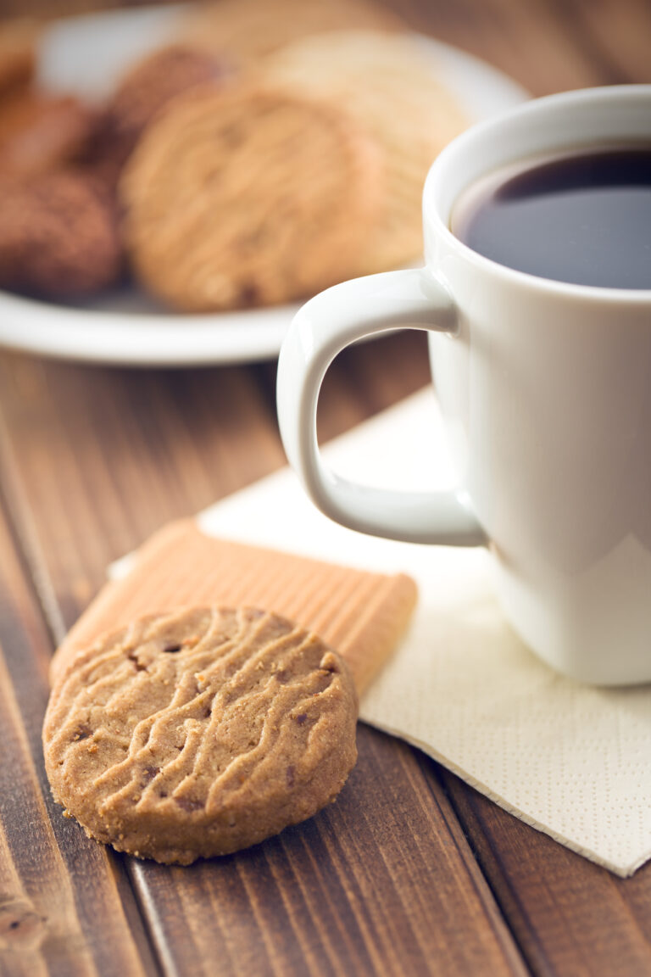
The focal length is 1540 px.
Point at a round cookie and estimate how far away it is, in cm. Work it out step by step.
Location: (198, 734)
Endpoints: (46, 763), (353, 701)
Span in the image = √((353 - 46)² + (763 - 701)²) = 313 px
Real span ≈ 5.7 cm
Distance = focal length × real span / span in the image = 1540 × 5.7 / 313 = 28.0 cm
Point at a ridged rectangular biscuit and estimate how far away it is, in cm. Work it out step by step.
Location: (253, 584)
Endpoints: (107, 584), (411, 608)
Span in the image = √((411 - 107)² + (608 - 584)²) = 305 px
Real span ≈ 6.5 cm
Distance = focal length × real span / span in the image = 1540 × 6.5 / 305 = 32.8 cm
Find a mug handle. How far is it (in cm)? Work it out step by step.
Location: (304, 386)
Endpoints: (343, 282), (386, 537)
Span in the image = √((386 - 343)² + (537 - 282)²) = 259 px
Real span ≈ 4.6 cm
Distance = focal length × real span / span in the image = 1540 × 4.6 / 259 = 27.4 cm
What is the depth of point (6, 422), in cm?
40.3
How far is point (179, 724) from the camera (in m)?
0.281
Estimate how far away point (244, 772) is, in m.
0.273
